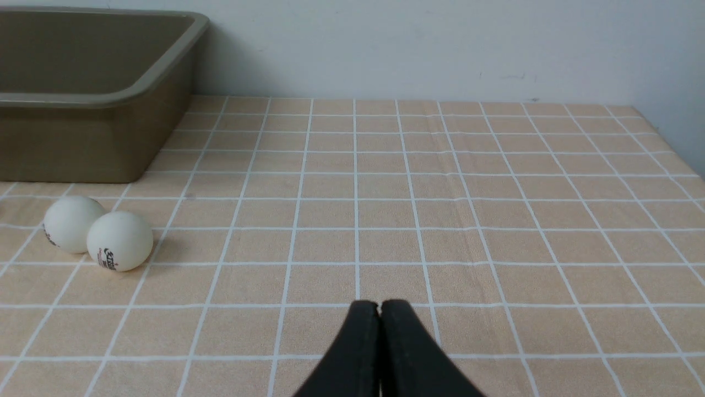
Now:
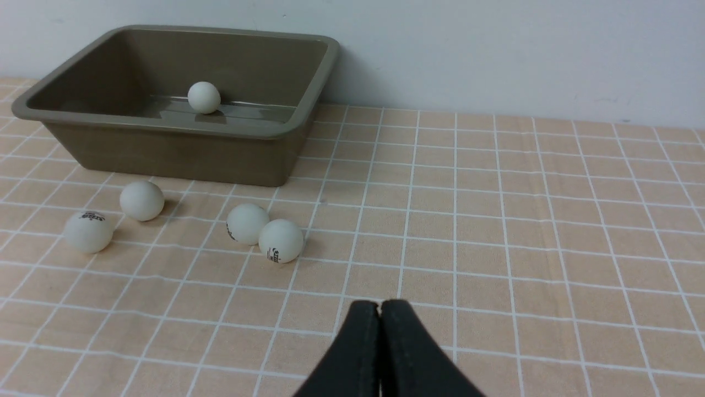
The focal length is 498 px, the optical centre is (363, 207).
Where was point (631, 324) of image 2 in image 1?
[573, 303]
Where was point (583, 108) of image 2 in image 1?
[489, 88]
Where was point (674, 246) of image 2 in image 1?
[606, 215]
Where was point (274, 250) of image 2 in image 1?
[107, 252]
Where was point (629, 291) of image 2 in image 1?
[564, 266]
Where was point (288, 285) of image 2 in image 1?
[130, 299]
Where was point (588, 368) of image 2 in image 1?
[530, 362]
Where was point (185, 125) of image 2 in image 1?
out of view
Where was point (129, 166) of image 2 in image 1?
out of view
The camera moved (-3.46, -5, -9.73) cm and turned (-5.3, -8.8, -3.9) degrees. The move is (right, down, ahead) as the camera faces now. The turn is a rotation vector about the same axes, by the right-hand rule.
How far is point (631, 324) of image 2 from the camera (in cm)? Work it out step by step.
In image 1: (573, 303)
Lens distortion: small
With the camera's turn undone = (573, 303) rotated by (5.3, 8.8, 3.9) degrees = (660, 279)
Shift in y = 279 - 324 = -45 px
Pixels from centre = 279 - 207 = 72 px
Depth = (focal length · move down - pixels from centre · move ahead) / shift = (498 · (-5) - 72 · (-9.73)) / (-45) = (-2490 - (-700.56)) / (-45) = -1789.44 / (-45) = 39.8 cm
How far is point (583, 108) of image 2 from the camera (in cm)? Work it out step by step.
In image 1: (489, 88)
Lens distortion: small
With the camera's turn undone = (489, 88) rotated by (5.3, 8.8, 3.9) degrees = (589, 42)
Shift in y = 42 - 108 = -66 px
Pixels from centre = 42 - 207 = -165 px
Depth = (focal length · move down - pixels from centre · move ahead) / shift = (498 · (-5) - (-165) · (-9.73)) / (-66) = (-2490 - 1605.45) / (-66) = -4095.45 / (-66) = 62.1 cm
